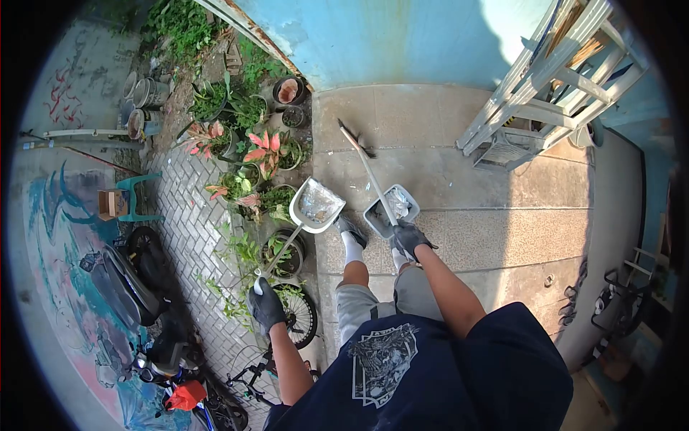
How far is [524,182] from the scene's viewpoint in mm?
1092

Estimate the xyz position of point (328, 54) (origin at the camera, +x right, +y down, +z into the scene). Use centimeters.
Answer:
(-8.9, -79.3, 85.5)

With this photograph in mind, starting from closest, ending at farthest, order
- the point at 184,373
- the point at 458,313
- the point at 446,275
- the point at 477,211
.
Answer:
the point at 458,313 → the point at 446,275 → the point at 477,211 → the point at 184,373

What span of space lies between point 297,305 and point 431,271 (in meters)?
1.30

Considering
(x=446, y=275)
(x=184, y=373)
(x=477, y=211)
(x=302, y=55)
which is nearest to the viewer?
(x=446, y=275)

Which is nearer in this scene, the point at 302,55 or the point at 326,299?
the point at 302,55

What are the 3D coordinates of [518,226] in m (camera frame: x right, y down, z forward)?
(1.148, 0.051, 1.146)

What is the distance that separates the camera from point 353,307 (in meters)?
0.70

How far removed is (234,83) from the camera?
148.5cm

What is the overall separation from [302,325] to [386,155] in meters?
1.35

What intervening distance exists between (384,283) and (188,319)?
86.85 inches

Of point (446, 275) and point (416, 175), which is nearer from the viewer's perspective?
point (446, 275)

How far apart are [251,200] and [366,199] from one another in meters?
0.67

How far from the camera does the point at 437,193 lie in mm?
1241

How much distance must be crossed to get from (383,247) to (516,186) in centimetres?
99.7

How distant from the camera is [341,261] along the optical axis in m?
1.40

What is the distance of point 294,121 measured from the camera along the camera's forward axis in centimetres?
130.9

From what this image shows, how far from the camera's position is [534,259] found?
1158 mm

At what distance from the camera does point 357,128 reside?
1.28 metres

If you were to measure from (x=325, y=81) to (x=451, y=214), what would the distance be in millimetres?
1093

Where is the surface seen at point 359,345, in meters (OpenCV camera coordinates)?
(0.025, 0.243, 0.371)

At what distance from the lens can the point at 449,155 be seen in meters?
1.18
